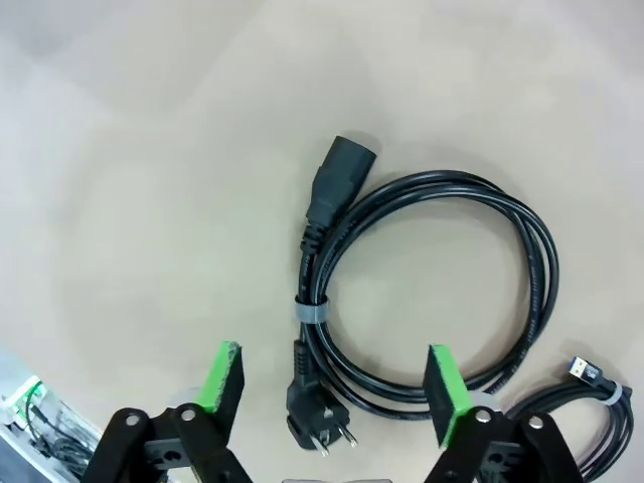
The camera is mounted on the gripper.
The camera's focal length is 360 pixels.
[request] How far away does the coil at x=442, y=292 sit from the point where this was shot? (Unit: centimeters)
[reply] Depth: 20.5 centimeters.
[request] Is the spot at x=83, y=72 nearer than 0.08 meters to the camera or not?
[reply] no
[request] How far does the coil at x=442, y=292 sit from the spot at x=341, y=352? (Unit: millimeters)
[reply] My estimate is 69 millimeters.
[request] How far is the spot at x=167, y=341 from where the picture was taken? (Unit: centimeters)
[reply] Depth: 22.8 centimeters.
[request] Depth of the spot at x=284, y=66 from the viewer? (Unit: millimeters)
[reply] Around 177 millimeters.
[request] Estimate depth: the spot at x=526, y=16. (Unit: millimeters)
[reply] Close to 156 millimeters.
